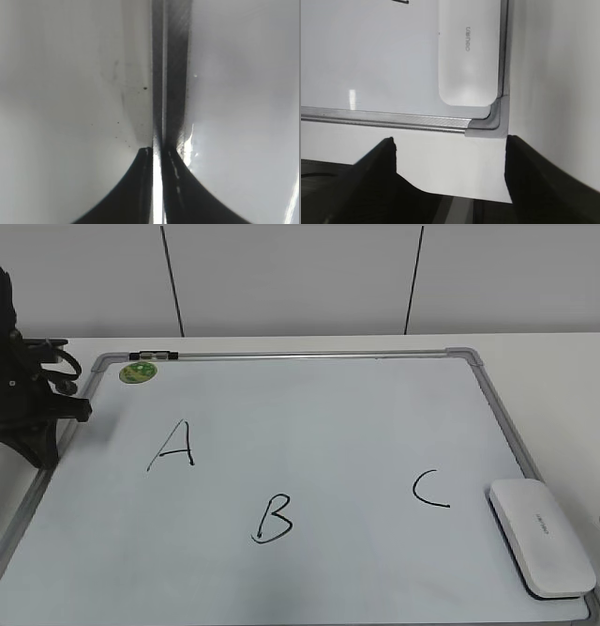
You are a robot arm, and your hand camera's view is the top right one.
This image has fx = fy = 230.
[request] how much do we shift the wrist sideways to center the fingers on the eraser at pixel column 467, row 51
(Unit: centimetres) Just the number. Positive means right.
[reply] +2.1
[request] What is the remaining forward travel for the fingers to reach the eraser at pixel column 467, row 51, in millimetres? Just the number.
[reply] 130
